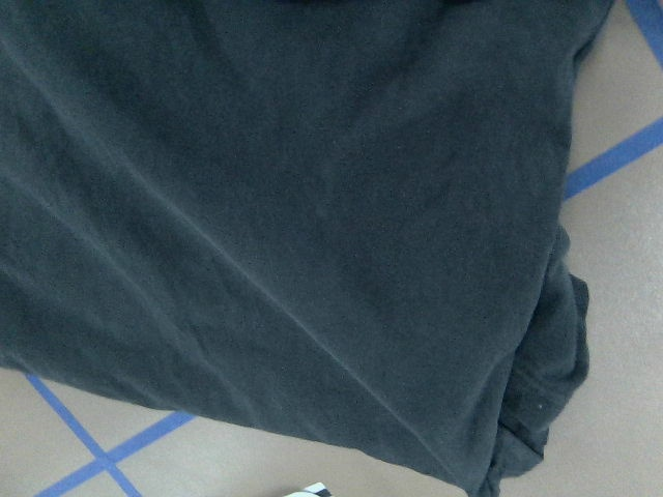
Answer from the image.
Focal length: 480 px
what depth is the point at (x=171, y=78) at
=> 226 mm
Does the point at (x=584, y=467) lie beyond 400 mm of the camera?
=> no
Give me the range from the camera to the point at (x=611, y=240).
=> 216 mm
